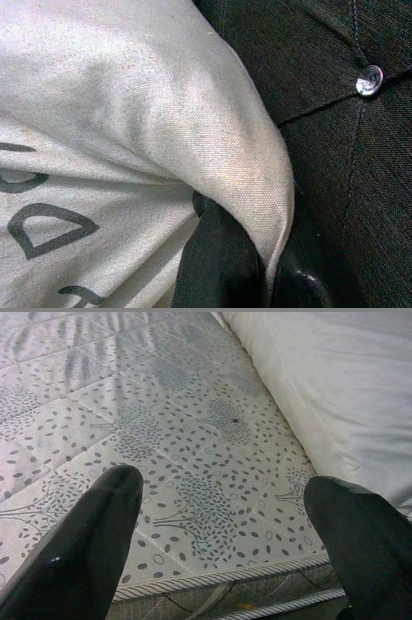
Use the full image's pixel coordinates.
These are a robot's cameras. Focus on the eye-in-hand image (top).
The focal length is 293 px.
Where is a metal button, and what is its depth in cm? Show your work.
Pixel: (370, 80)
Opposite edges: (360, 74), (379, 88)
Size in pixels = sqrt((379 - 360)^2 + (88 - 74)^2) = 24 px
True size ≈ 1.3 cm
Depth = focal length * true size / size in pixels = 293 * 1.3 / 24 = 15.9 cm
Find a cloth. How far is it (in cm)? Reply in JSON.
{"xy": [236, 164], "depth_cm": 6.2}
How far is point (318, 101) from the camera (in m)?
0.19
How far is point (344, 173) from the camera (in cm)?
17.9
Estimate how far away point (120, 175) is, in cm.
8.7
